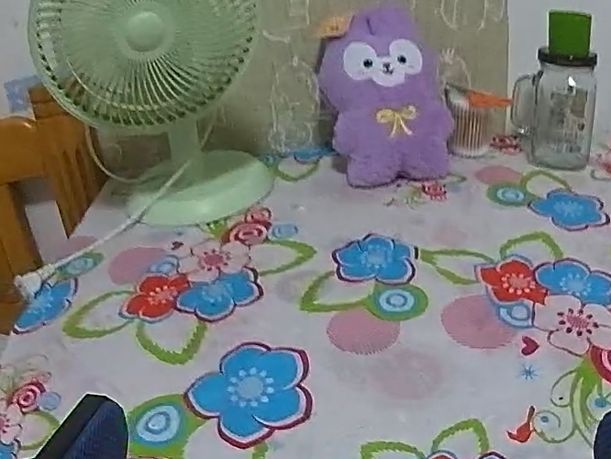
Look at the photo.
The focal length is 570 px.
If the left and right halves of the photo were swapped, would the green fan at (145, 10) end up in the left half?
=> no
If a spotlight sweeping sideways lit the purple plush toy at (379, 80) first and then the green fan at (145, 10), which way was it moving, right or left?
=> left
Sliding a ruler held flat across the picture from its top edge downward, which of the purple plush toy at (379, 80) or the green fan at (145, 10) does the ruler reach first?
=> the green fan
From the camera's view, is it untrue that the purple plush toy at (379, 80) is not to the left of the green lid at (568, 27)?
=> yes
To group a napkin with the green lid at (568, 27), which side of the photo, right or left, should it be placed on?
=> right
